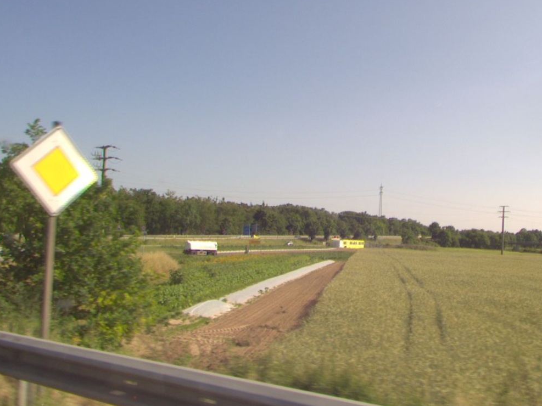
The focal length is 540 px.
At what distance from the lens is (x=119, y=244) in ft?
44.6

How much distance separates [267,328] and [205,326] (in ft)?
9.92

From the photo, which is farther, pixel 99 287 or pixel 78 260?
pixel 99 287

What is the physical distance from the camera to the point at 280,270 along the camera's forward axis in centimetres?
6015

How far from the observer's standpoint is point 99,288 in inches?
547

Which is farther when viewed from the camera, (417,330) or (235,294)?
(235,294)

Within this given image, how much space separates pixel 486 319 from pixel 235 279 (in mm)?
26365

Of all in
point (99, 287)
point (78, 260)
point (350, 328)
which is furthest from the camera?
point (350, 328)

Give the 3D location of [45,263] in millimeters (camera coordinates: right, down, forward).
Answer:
(-5303, 1392, 13563)

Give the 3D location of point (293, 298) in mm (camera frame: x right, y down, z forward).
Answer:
(1705, 6723, 39215)

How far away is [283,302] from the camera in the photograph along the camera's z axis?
1458 inches

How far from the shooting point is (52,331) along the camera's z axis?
10.2m

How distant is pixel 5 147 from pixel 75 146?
871cm

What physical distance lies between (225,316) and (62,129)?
2549 cm

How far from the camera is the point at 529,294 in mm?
35350

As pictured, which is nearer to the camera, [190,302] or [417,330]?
[417,330]

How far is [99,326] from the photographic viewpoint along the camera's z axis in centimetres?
1315

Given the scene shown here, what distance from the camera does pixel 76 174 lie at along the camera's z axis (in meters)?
5.48

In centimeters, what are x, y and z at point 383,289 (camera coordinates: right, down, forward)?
(744, 552, 3482)

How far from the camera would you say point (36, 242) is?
1196 centimetres

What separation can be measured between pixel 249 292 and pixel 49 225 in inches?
1088

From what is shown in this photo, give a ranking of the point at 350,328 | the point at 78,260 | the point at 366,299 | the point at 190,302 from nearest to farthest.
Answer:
the point at 78,260
the point at 350,328
the point at 366,299
the point at 190,302

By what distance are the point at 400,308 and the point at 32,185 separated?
77.6 feet
